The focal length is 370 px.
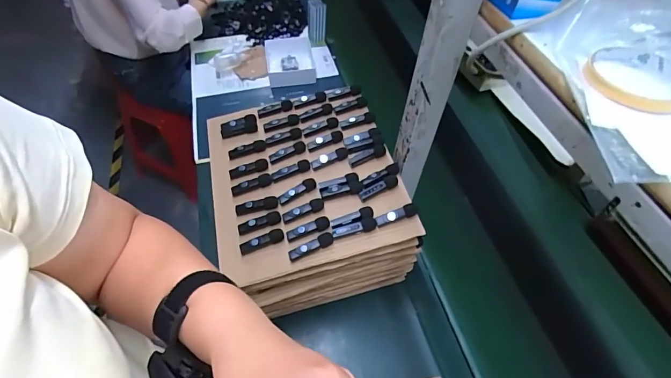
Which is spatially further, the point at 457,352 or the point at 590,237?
the point at 590,237

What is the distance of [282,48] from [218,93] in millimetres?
230

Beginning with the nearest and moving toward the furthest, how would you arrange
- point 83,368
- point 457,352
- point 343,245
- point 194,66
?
point 83,368 → point 343,245 → point 457,352 → point 194,66

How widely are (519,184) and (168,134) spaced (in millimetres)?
1191

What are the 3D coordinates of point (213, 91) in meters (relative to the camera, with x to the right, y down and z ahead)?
(-0.330, -0.263, 1.010)

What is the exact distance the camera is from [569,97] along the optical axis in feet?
1.055

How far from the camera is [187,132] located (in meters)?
1.352

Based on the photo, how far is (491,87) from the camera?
1.002m

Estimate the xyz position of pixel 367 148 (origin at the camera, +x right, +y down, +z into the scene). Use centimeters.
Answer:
(5.3, -6.7, 62.6)

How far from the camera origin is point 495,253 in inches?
31.67

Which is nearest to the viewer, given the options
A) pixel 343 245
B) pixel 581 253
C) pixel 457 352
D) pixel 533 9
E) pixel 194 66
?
pixel 533 9

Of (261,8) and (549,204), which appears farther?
(261,8)

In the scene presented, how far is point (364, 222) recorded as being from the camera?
54.2 cm

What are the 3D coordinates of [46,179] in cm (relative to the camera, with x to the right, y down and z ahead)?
(-18.5, -0.6, 23.9)

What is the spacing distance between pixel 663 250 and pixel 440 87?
0.955 ft

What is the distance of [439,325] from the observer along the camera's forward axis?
631 millimetres

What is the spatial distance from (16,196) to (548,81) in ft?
1.340

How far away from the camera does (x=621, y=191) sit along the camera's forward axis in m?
0.293

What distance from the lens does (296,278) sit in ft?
1.802

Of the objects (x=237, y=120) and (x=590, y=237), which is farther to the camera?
(x=590, y=237)

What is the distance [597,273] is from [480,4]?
60.6cm

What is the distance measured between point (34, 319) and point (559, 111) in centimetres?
40.9

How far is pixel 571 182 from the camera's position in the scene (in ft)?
2.753
